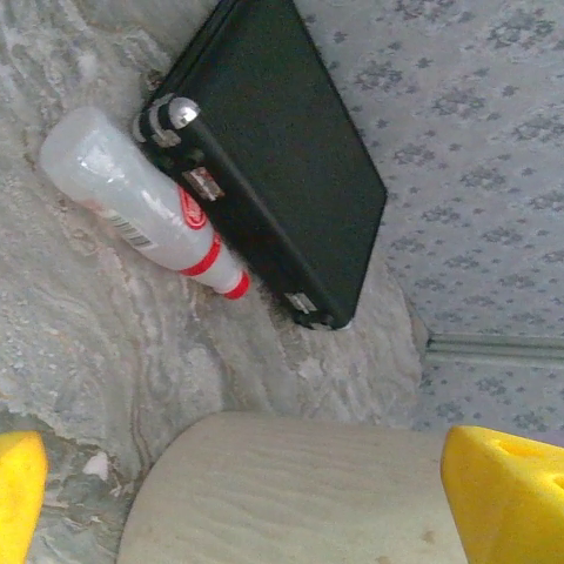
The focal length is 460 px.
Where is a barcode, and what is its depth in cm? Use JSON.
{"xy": [128, 232], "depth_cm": 31.6}
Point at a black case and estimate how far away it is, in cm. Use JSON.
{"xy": [246, 122], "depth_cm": 36.4}
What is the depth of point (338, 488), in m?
0.276
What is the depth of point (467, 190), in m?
0.574
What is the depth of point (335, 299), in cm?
46.4
